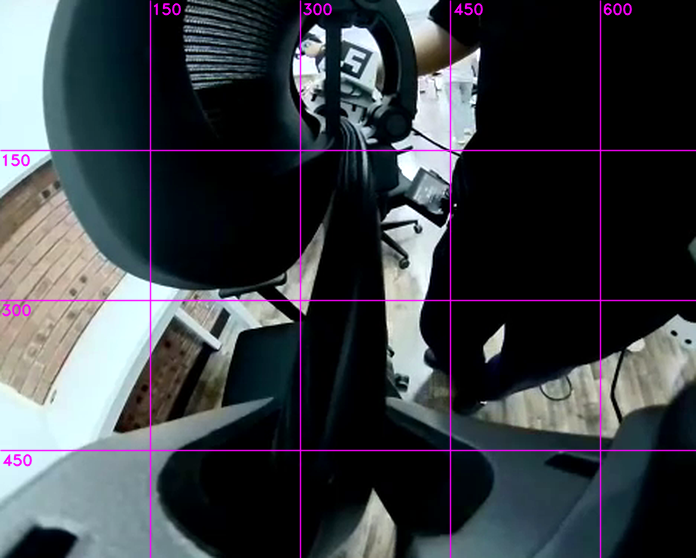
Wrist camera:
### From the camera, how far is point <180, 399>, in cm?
105.4

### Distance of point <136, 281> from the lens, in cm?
73.5

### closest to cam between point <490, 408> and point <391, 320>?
point <490, 408>

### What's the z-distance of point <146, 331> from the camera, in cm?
50.3

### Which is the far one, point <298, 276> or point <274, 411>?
point <298, 276>

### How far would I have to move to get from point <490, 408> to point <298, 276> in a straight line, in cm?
143.4

